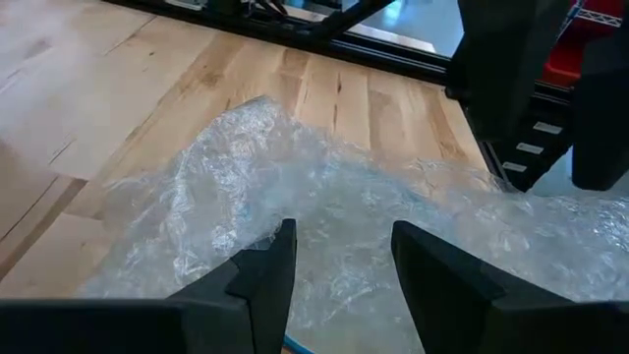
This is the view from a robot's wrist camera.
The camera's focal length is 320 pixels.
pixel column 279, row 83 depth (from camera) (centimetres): 37.1
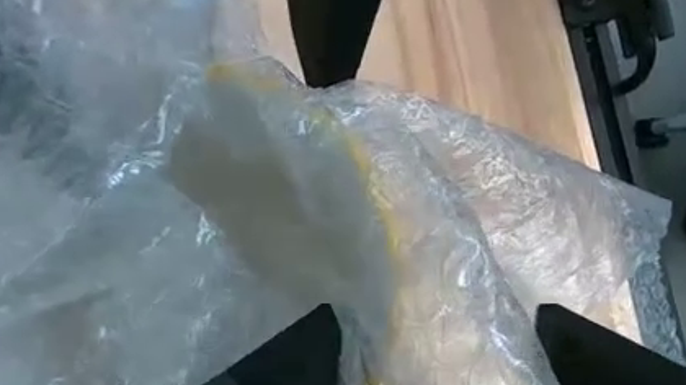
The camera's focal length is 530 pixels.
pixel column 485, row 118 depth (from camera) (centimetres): 21.9
